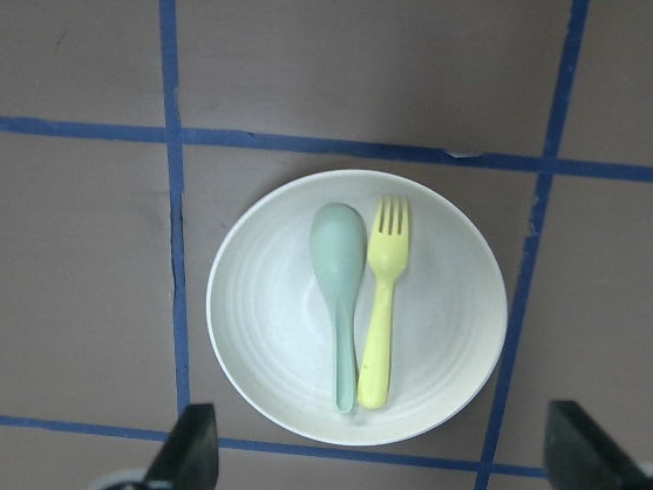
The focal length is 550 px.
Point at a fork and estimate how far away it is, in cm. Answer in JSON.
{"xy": [386, 249], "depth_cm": 35.0}
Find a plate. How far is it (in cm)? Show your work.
Location: (266, 315)
Endpoints: (206, 307), (505, 307)
Size in the image = 505 - 206 = 299 px
Actual size: about 19.5 cm
Distance from the camera = focal length * actual size / size in the image = 550 * 19.5 / 299 = 35.9 cm
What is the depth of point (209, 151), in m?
0.35
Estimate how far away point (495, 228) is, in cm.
36.0
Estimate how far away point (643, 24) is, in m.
0.31
